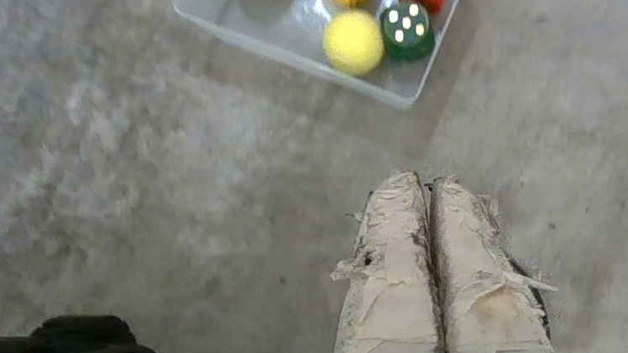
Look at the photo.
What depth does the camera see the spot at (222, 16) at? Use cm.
64
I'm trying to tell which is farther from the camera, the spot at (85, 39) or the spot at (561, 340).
spot at (85, 39)
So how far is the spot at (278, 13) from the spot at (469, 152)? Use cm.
26
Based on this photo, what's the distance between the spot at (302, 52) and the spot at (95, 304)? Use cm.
36
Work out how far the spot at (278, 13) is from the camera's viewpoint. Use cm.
63
